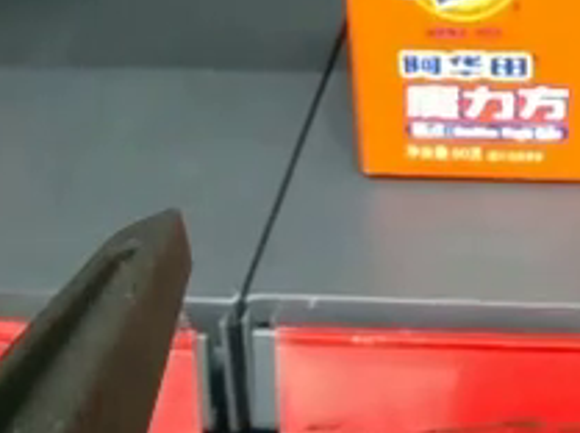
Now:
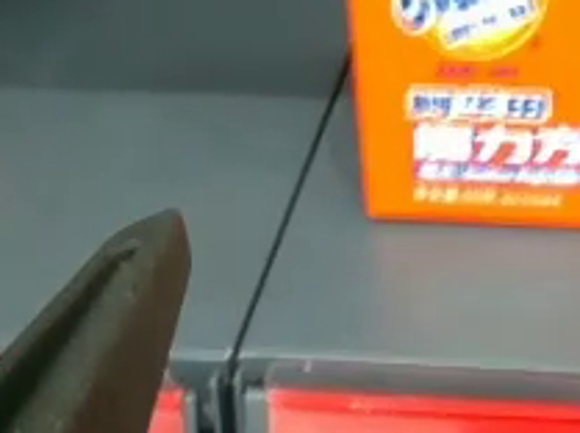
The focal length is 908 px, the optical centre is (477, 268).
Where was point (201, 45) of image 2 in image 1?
[199, 25]
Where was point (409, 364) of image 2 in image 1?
[405, 302]
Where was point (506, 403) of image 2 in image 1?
[496, 336]
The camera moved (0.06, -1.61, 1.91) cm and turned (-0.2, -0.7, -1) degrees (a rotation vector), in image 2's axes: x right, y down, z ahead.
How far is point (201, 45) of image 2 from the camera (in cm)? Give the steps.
Same point in image 1: (199, 25)
Lens distortion: small
With the camera's turn undone = (199, 25) rotated by (0.2, 0.7, 1) degrees = (215, 18)
Shift in y = 18 − 45 = -27 px
Pixels from centre = 18 − 268 = -250 px
Depth = (focal length × move down − pixels from centre × move ahead) ÷ shift = (908 × (-1.61) − (-250) × 1.91) ÷ (-27) = (-1461.88 − (-477.5)) ÷ (-27) = -984.38 ÷ (-27) = 36.5 cm
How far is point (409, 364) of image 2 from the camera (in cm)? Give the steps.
Same point in image 1: (405, 302)
Lens distortion: small
With the camera's turn undone = (405, 302) rotated by (0.2, 0.7, 1) degrees = (416, 298)
Shift in y = 298 − 364 = -66 px
Pixels from centre = 298 − 268 = 30 px
Depth = (focal length × move down − pixels from centre × move ahead) ÷ shift = (908 × (-1.61) − 30 × 1.91) ÷ (-66) = (-1461.88 − 57.3) ÷ (-66) = -1519.18 ÷ (-66) = 23.0 cm
